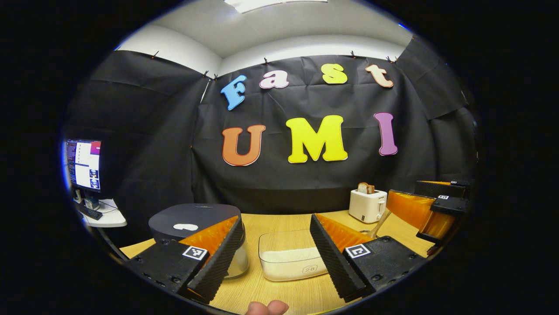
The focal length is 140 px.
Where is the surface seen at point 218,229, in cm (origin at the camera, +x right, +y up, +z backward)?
(-5.8, -7.7, -11.1)

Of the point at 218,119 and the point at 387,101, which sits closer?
the point at 387,101

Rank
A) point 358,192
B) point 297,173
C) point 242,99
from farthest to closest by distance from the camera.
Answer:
point 242,99, point 297,173, point 358,192

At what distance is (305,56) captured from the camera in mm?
784

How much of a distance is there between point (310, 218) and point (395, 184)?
53.9 centimetres

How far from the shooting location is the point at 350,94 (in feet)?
2.186

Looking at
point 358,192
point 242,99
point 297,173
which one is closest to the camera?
point 358,192

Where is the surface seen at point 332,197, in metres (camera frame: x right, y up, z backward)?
(0.296, -0.238, -0.689)

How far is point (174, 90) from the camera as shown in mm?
720

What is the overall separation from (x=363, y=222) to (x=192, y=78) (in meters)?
1.607

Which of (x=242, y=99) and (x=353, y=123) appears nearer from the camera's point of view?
(x=353, y=123)

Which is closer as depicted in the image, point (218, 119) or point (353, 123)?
point (353, 123)

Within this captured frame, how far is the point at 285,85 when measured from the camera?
2.660 feet

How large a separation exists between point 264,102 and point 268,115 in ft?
0.390

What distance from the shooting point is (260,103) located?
86.1 centimetres

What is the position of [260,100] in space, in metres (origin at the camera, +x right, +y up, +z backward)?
(-0.117, 0.447, -0.861)

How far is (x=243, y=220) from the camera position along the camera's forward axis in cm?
66.8

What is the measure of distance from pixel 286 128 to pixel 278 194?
419mm

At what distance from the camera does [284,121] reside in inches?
30.93

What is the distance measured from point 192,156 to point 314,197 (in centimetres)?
88.7

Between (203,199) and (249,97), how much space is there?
2.923 feet

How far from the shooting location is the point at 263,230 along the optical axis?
1.796 ft

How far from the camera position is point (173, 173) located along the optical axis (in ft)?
2.465
